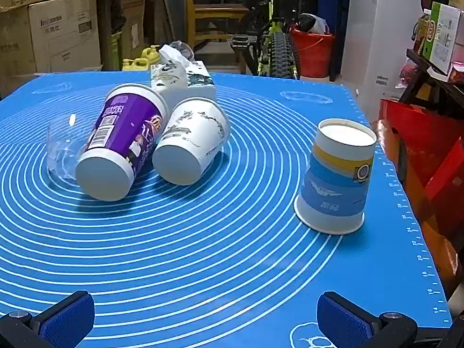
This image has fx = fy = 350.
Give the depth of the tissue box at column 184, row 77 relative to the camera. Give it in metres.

Looking through the camera, the tissue box at column 184, row 77 is about 0.445 metres away.

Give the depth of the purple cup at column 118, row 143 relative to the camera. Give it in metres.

Looking through the camera, the purple cup at column 118, row 143 is about 0.302 metres away.

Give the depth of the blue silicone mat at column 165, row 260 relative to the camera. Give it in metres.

Looking through the camera, the blue silicone mat at column 165, row 260 is about 0.264 metres away.

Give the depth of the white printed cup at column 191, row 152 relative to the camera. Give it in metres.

Looking through the camera, the white printed cup at column 191, row 152 is about 0.309 metres away.

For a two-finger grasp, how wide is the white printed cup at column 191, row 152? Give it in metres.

The white printed cup at column 191, row 152 has a width of 0.057 metres.

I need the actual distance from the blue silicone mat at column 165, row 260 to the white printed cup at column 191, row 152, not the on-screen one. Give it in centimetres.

In the real scene, the blue silicone mat at column 165, row 260 and the white printed cup at column 191, row 152 are separated by 10.2 centimetres, point to point.

